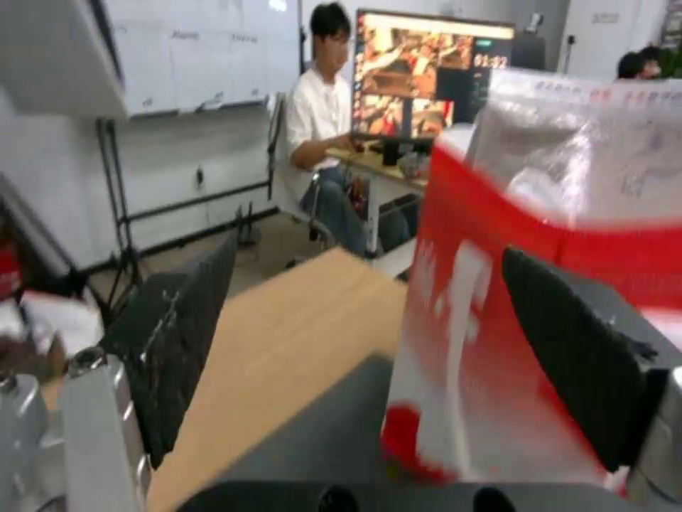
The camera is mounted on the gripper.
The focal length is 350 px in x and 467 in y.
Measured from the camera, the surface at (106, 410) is 67 mm away.
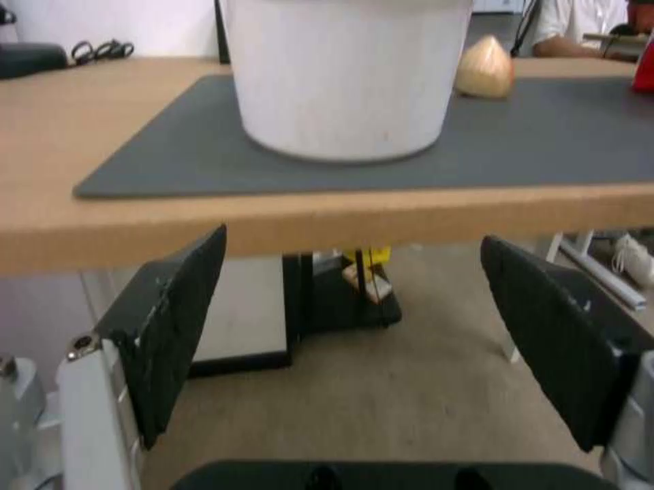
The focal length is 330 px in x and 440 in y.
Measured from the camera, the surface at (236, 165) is 268 mm away.
